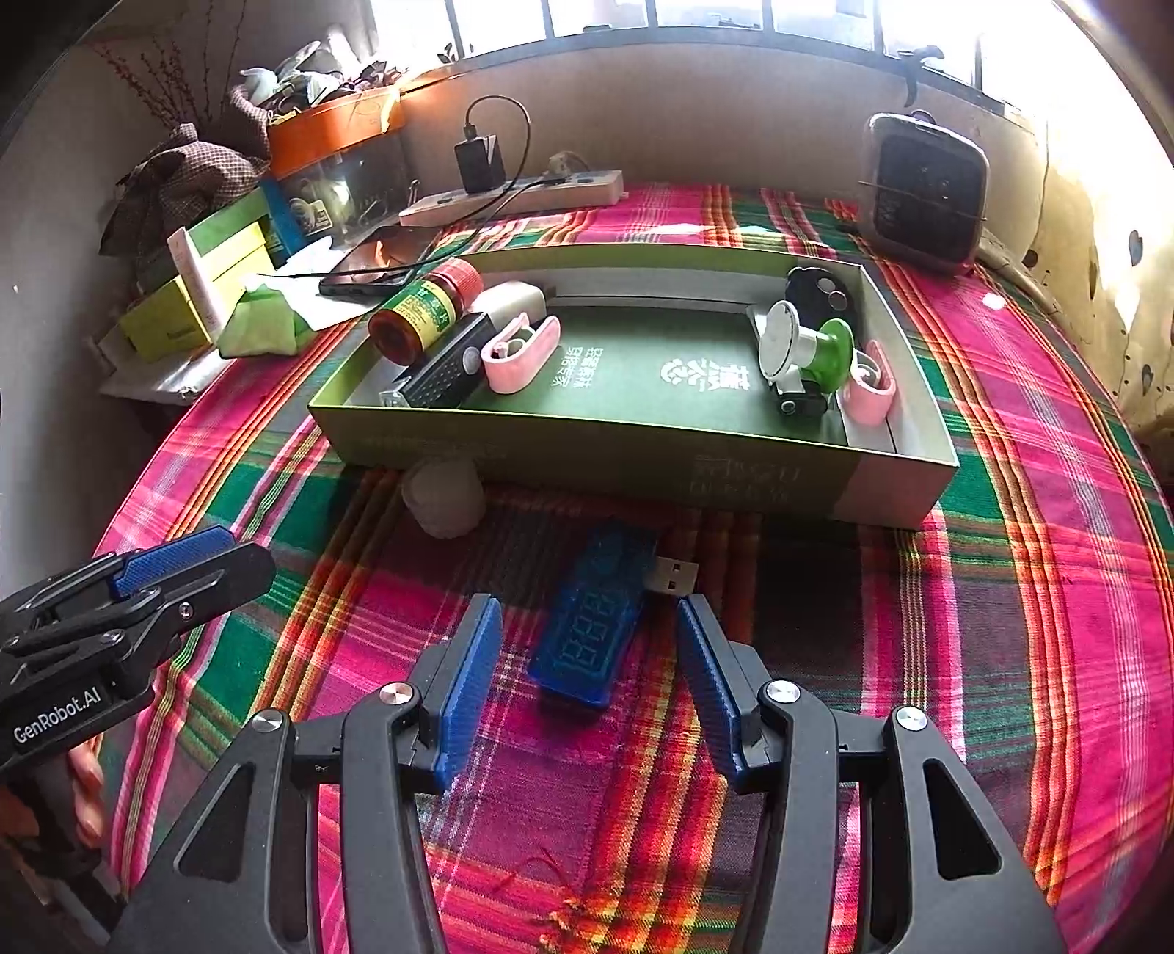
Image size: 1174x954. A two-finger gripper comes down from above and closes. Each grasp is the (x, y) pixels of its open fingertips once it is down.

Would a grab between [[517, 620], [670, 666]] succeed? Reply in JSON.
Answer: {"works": true}

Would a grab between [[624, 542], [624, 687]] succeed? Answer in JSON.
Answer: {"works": false, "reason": "finger_hits_object"}

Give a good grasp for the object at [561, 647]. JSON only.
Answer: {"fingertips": [[536, 590], [685, 644]]}

